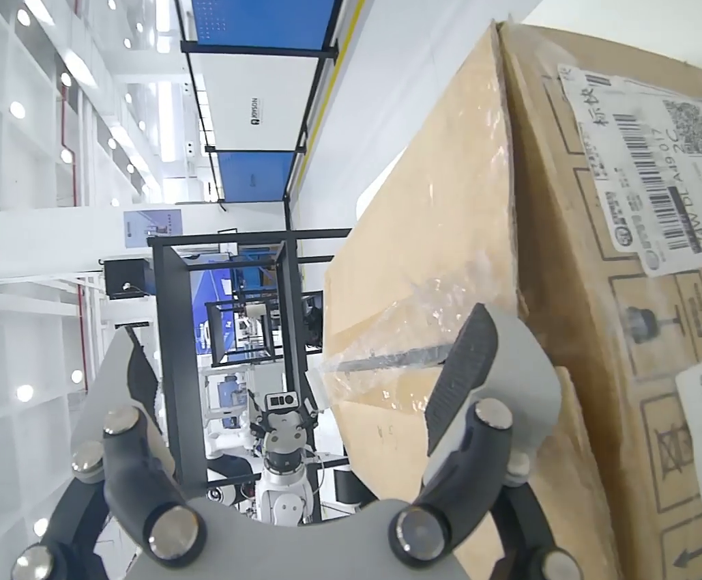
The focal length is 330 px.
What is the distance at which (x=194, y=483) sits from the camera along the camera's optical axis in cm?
80.0

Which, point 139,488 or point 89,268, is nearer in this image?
point 139,488

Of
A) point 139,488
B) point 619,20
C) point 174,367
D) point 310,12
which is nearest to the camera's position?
point 139,488

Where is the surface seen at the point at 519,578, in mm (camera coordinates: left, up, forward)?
(-32, -55, 63)

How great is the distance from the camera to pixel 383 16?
64.81 inches

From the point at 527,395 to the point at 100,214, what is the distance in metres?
4.613

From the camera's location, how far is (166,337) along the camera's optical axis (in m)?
0.749

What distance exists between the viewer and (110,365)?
8.8 cm

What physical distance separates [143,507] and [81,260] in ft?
15.158

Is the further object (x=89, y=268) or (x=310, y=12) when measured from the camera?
(x=89, y=268)

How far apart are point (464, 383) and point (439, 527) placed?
34 millimetres

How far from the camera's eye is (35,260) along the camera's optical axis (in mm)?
3360

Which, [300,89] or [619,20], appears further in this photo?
[300,89]

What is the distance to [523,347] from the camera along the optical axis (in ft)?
0.274

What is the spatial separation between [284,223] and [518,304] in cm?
390.8

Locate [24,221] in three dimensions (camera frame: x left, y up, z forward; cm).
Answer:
(367.4, 76.1, 330.6)

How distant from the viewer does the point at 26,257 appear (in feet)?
10.911

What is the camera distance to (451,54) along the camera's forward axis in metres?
1.205

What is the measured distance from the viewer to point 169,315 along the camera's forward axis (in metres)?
0.769

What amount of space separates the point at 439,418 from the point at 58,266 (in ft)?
15.599

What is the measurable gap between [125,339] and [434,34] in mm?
1596

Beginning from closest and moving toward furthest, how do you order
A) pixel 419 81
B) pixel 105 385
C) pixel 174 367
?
pixel 105 385, pixel 174 367, pixel 419 81

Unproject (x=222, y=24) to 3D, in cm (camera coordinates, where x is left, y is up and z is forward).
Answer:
(78.7, 163.2, 193.6)
